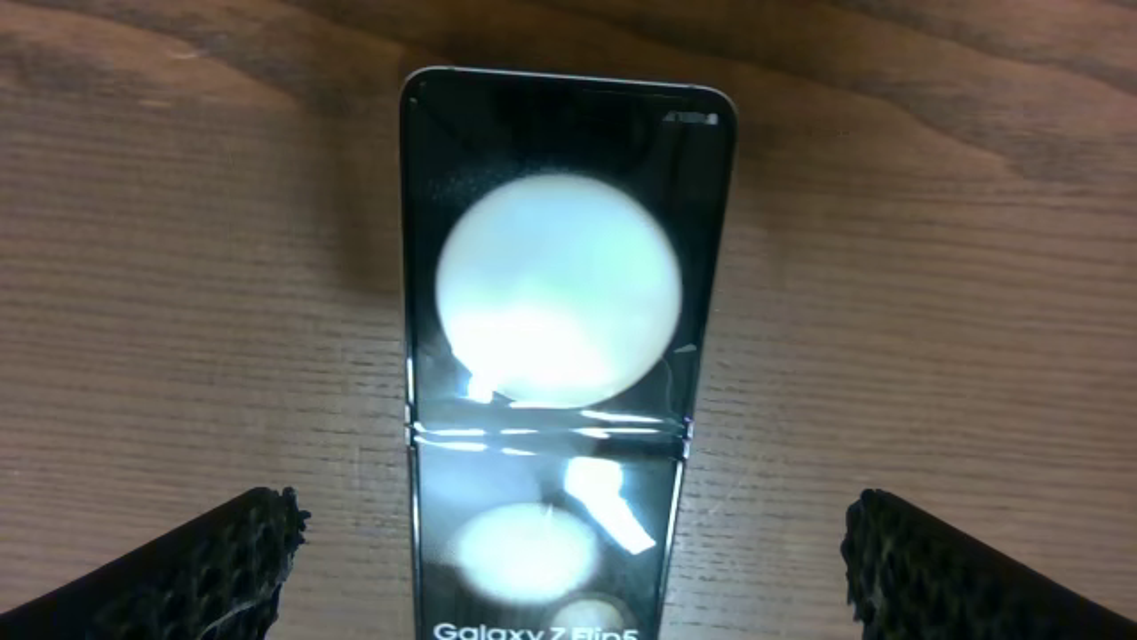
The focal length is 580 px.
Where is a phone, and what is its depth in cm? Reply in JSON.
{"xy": [565, 169], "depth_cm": 12.1}
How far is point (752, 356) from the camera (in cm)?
14.6
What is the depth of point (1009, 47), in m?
0.124
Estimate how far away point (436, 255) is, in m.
0.127
